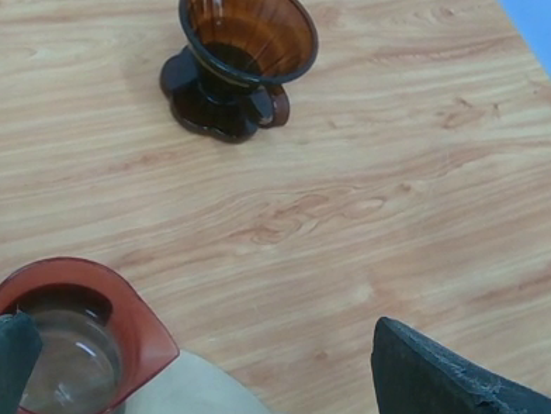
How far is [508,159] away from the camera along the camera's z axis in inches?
24.27

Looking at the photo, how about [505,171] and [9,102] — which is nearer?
[9,102]

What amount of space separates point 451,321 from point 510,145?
0.219 m

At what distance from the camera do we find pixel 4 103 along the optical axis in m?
0.432

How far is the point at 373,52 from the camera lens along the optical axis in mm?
618

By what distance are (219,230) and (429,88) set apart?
0.946 ft

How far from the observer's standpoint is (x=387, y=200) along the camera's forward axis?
0.530 meters

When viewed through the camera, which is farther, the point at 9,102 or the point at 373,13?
the point at 373,13

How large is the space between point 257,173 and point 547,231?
0.931 feet

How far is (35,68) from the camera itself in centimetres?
45.7

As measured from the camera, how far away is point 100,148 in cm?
44.5

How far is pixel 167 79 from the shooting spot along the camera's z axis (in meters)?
0.485

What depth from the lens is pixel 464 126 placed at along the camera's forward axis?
0.616 m

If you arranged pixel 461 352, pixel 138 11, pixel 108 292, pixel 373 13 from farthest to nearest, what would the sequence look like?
pixel 373 13, pixel 138 11, pixel 461 352, pixel 108 292

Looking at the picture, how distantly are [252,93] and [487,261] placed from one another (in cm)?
25.3

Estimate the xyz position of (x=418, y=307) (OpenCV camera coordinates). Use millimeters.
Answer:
(110, 80, 487)

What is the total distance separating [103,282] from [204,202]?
0.194 meters

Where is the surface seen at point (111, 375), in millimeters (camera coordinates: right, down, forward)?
(-79, 81, 280)

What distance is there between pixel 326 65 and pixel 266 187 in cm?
15.9

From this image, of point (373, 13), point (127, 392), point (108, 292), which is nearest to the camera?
point (127, 392)

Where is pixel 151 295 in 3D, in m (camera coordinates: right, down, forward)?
(-0.085, 0.060, 0.404)

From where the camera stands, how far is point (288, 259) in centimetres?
46.2

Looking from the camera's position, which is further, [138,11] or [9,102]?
[138,11]
